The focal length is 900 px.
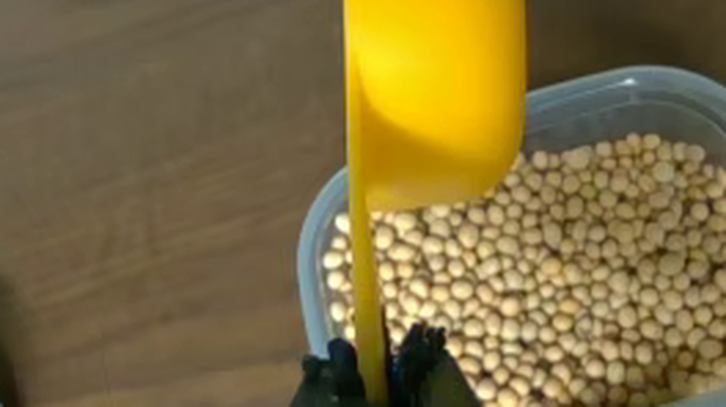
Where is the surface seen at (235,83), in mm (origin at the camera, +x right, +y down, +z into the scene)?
(-62, -58, 428)

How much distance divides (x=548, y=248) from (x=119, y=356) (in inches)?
7.61

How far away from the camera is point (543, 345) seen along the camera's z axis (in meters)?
0.298

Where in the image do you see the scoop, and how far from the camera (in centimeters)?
(433, 37), 13.7 centimeters

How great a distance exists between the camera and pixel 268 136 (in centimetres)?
41.2

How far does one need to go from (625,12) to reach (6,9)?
32.7 centimetres

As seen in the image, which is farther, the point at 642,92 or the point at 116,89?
the point at 116,89

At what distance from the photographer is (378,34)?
0.136m

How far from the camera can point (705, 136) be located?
30.2cm

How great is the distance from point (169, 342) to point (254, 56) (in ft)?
0.460

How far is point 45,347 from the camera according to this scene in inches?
15.81

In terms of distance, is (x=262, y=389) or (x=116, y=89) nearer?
(x=262, y=389)

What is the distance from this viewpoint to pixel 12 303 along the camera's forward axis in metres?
0.414

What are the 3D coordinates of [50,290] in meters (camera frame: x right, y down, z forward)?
(-0.142, 0.039, 0.412)

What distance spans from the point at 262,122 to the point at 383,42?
0.284 meters

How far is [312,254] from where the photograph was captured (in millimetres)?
305

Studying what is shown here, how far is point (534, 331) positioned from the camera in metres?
0.300

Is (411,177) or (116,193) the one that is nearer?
(411,177)
